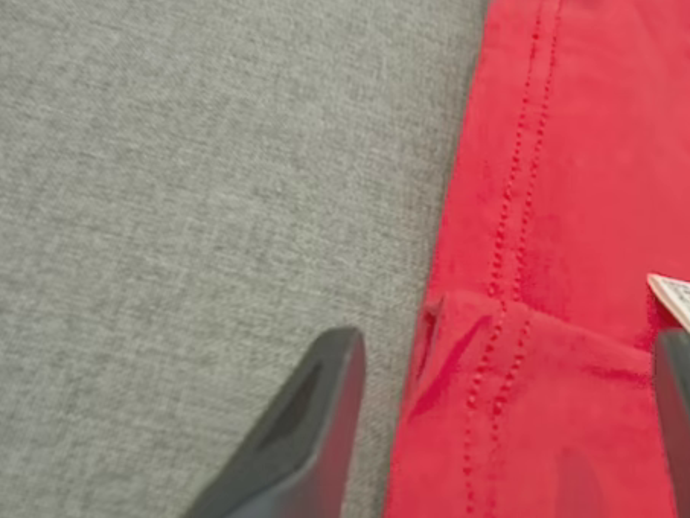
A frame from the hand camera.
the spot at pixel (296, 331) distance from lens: 13.7 centimeters
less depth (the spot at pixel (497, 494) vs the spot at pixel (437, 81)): The spot at pixel (497, 494)
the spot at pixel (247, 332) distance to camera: 13.5 centimeters
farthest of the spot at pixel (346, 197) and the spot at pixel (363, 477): The spot at pixel (346, 197)
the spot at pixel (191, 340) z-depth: 13.2 centimeters
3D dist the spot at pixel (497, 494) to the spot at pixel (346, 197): 7.1 centimeters
